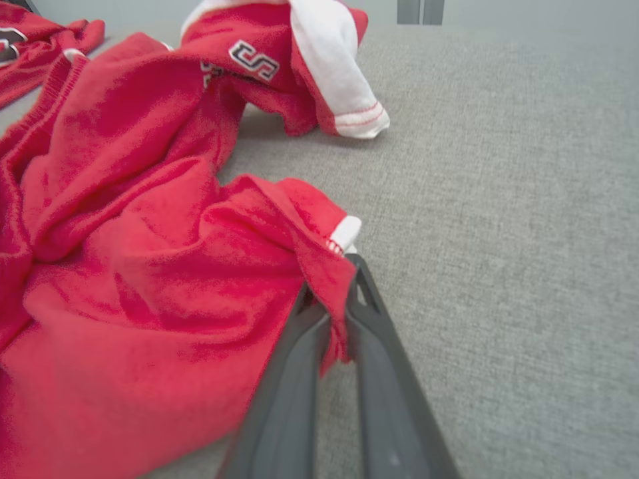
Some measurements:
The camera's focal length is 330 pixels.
depth of the red cloth located at x=166, y=266
Report lengths in cm.

10.6 cm

depth from camera for the point at x=570, y=164
Report lengths in cm.

14.8 cm

Check: the point at x=608, y=287 nearer than 20 cm to camera? True or false?

True

The point at x=88, y=124 or the point at x=233, y=289, which one's closer?

The point at x=233, y=289

hey which is further back, the point at x=265, y=236 or the point at x=19, y=241

The point at x=19, y=241

